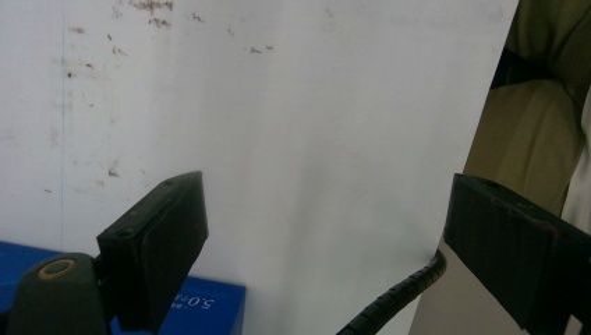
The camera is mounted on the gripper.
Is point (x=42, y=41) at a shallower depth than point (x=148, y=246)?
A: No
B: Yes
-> A
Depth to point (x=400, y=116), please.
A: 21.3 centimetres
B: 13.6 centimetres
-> A
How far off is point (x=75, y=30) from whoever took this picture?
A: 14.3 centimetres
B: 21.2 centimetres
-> B
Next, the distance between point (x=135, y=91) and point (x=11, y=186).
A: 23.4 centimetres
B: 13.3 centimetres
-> B
